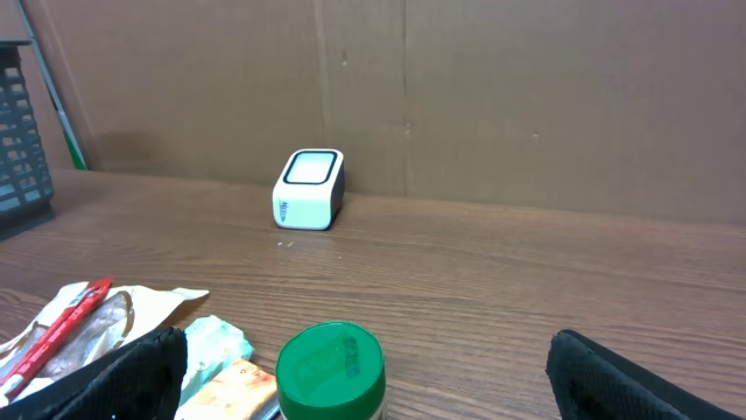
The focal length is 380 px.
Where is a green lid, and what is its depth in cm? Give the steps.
Position in the image: (330, 373)
Edge pixels: (275, 371), (384, 371)
Size in pixels = 384 - 275 = 109 px
Real size ≈ 6.4 cm
Depth = focal length * real size / size in pixels = 380 * 6.4 / 109 = 22.3 cm
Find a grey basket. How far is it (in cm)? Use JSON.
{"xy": [27, 191], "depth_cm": 60.2}
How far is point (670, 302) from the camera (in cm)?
37.7
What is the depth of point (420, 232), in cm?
53.7
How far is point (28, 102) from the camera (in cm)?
58.4
